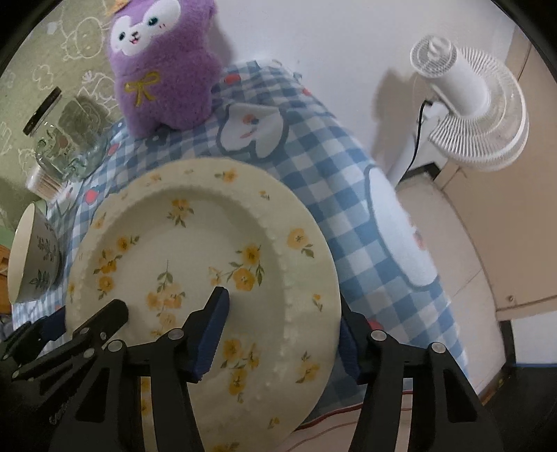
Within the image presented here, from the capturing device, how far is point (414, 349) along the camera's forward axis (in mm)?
65

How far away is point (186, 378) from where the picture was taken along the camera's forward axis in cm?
6.0

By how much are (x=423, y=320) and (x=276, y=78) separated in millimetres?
291

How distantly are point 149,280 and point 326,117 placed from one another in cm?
20.1

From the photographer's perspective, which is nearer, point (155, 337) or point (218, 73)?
point (155, 337)

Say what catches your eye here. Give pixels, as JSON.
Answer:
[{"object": "white fan", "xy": [470, 104]}, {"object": "leaf-patterned bowl", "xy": [32, 254]}]

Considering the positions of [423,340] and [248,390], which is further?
[423,340]

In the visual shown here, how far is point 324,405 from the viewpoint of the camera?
104mm

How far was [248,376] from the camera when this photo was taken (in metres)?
0.094

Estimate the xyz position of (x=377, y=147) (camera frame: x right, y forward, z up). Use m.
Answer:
(0.323, 0.589, 0.295)

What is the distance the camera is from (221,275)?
128mm

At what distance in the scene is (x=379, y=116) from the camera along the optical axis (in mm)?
461

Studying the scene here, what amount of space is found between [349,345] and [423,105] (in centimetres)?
39.8

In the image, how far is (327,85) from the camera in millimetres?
337

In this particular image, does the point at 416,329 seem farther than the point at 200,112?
No

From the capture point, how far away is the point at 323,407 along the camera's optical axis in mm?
104

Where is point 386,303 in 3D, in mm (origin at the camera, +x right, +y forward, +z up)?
(72, 122, -42)

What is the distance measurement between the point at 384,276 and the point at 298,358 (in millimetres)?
80
